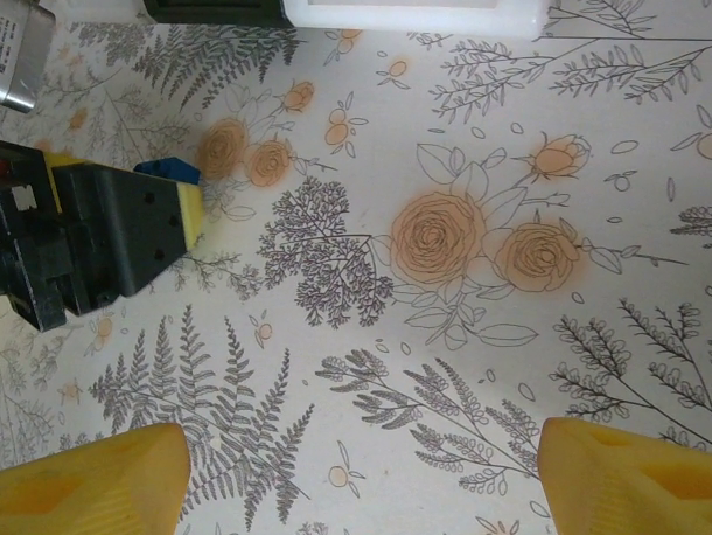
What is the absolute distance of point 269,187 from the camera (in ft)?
0.786

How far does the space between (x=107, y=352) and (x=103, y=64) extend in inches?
9.35

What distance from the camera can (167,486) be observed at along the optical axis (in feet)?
0.279

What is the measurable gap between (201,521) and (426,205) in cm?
17.6

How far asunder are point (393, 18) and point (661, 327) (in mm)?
155

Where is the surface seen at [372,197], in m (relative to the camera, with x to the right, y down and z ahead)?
(0.008, -0.031, 0.207)

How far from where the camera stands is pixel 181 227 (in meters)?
0.225

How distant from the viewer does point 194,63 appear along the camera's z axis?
0.301 meters

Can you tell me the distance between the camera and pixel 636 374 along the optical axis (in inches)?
5.60

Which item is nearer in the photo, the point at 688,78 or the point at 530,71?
the point at 688,78

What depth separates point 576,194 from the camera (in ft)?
0.541

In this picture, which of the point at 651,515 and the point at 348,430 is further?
the point at 348,430

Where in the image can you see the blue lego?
(168, 169)

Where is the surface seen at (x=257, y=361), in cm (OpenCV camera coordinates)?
(-4.7, 4.4, 21.5)

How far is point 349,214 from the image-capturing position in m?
0.211

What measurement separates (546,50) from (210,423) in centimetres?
22.3

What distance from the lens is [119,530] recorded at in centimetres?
6.9

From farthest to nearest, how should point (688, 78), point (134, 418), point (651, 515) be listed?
1. point (134, 418)
2. point (688, 78)
3. point (651, 515)
